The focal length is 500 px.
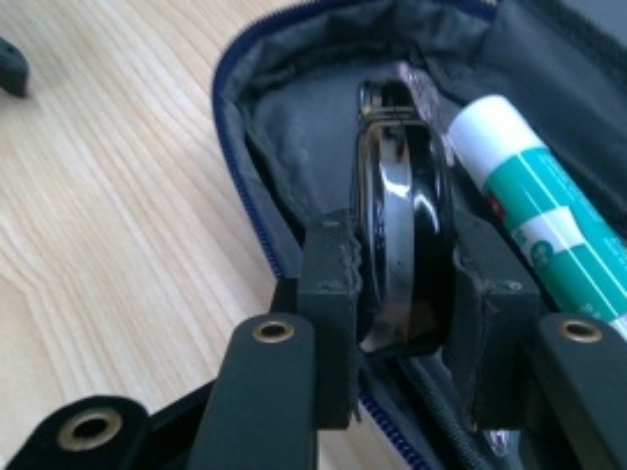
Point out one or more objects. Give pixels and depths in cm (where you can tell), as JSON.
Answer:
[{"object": "white-and-green glue stick", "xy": [561, 241], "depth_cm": 13.8}, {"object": "clear band", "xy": [399, 232]}]

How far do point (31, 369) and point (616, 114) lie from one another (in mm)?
206

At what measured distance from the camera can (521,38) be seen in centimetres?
17.7

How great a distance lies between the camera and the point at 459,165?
0.178 metres

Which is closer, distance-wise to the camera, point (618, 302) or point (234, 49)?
point (618, 302)

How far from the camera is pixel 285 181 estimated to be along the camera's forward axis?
0.562 ft

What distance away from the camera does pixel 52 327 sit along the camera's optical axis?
177 mm

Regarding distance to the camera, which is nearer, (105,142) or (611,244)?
(611,244)

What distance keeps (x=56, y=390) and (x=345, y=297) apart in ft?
0.428

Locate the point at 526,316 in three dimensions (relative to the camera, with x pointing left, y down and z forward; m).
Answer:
(-0.031, 0.012, 0.071)

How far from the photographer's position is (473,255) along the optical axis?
0.082 m

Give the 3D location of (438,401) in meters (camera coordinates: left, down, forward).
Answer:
(-0.032, 0.043, 0.127)

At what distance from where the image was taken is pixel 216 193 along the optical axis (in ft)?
0.650

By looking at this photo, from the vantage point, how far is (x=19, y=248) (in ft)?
0.642

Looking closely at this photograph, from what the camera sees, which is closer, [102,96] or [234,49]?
[234,49]

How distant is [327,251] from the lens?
0.085m

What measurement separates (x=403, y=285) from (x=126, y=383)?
0.113 m

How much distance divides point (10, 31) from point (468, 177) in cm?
24.8
